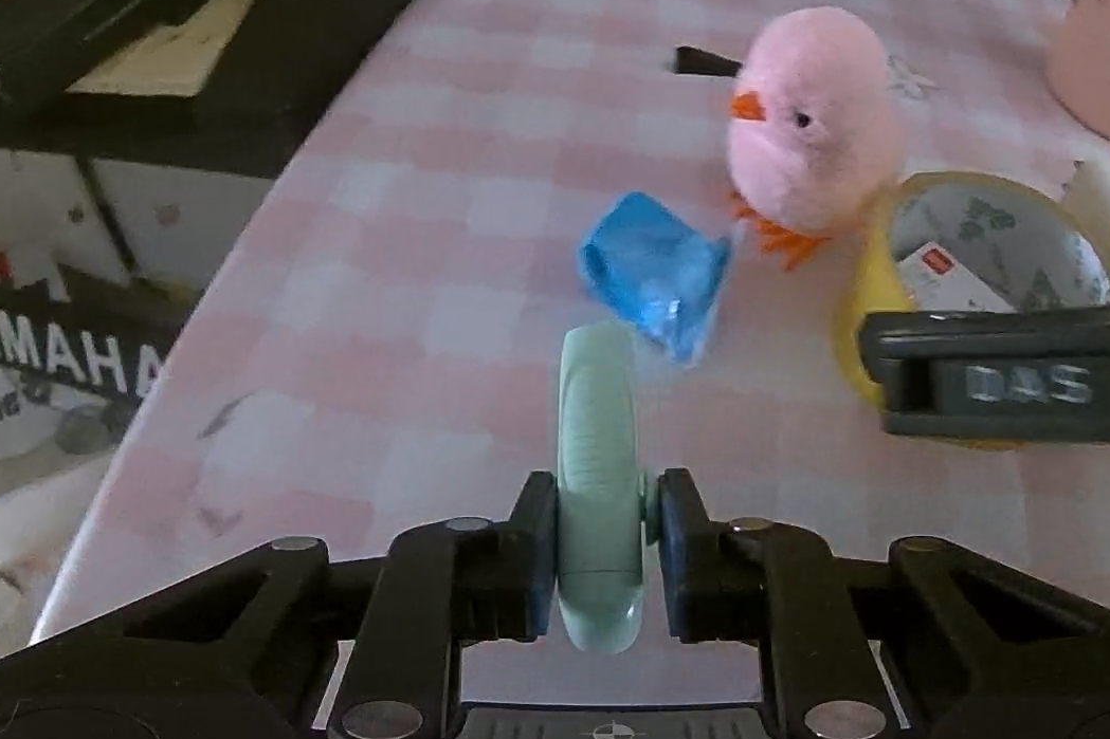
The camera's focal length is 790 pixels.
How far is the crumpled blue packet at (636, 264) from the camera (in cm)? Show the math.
Real span ≈ 4.4 cm
Opposite edges: (584, 237), (715, 307)
Span in the image = sqrt((715 - 584)^2 + (307 - 237)^2) = 149 px
Depth = focal length * real span / span in the image = 790 * 4.4 / 149 = 23.3 cm
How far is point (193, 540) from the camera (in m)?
0.181
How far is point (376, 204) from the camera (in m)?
0.268
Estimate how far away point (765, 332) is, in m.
0.244
